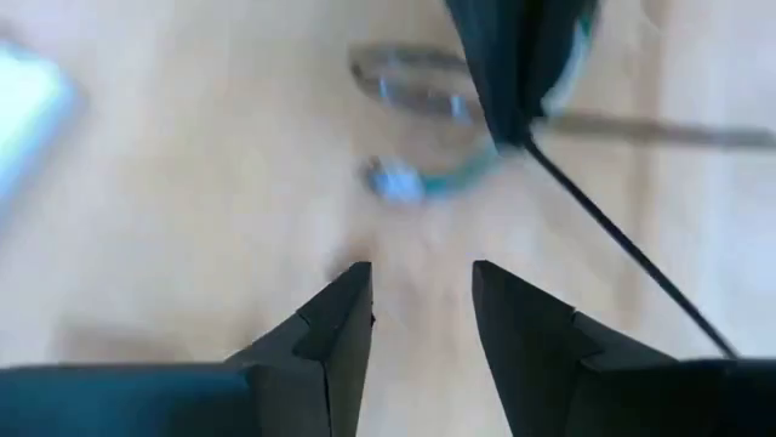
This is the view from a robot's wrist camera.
- how much further forward from the fingertips to the thin black plastic ziptie
Tell me briefly.
- Estimated 6.9 centimetres.
- In the left-right direction, how far is the thin black plastic ziptie from the fingers? Tell me briefly.
- 10.2 centimetres right.
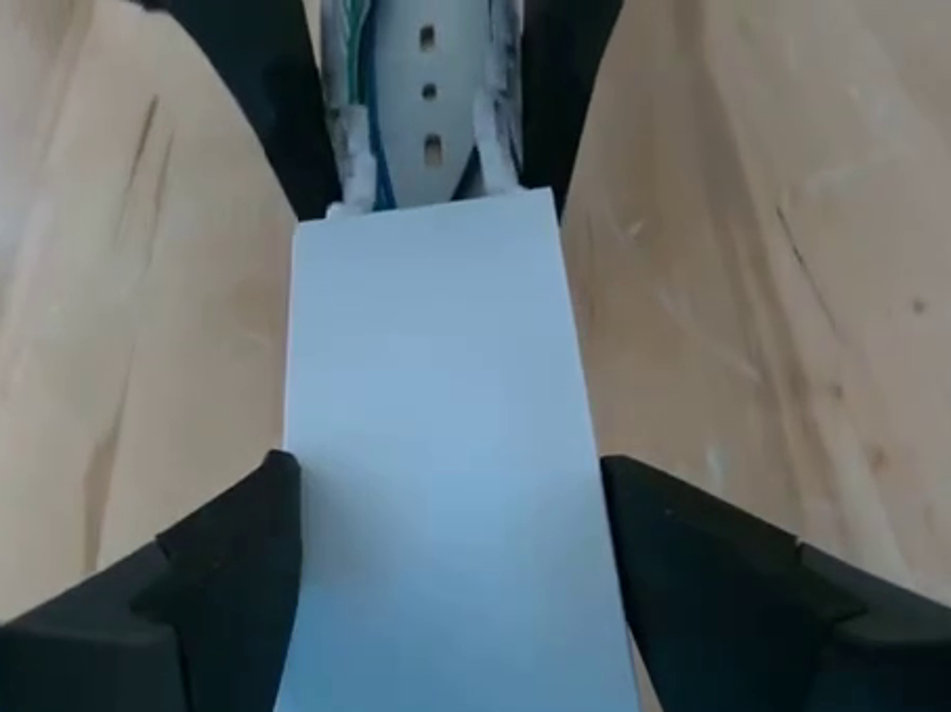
- In the left-right direction, how far is the white strip at (x=456, y=658) from the fingers? Tell me briefly.
- 0.2 centimetres left.
